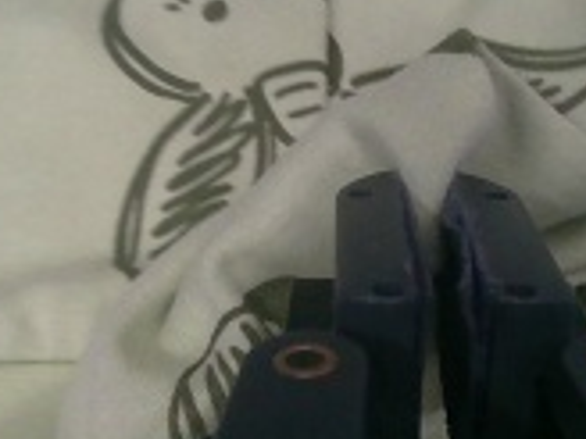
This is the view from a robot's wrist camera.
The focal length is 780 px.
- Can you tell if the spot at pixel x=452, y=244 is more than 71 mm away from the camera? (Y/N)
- Y.
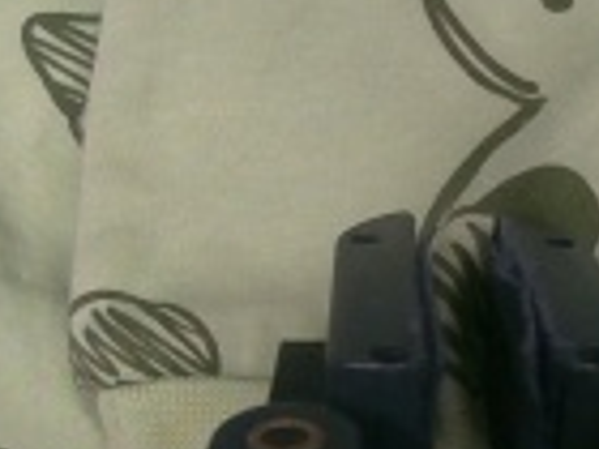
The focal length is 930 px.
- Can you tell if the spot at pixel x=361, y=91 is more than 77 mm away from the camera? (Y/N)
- Y.
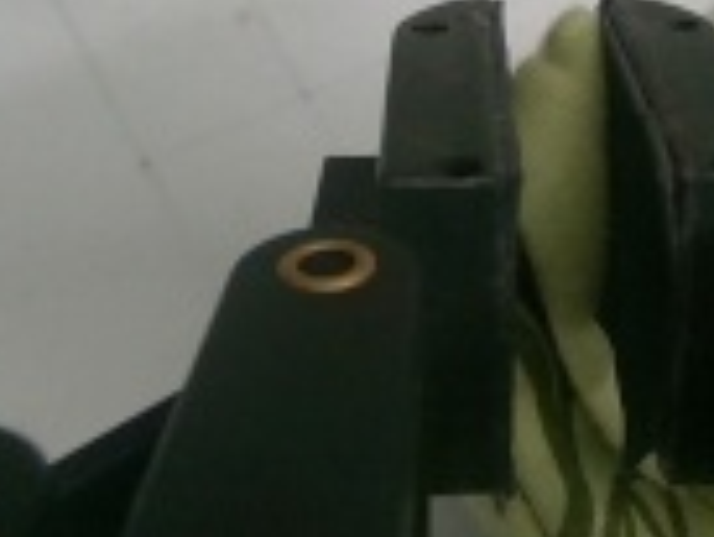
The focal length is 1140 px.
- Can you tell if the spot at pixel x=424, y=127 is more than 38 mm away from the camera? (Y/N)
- Y.
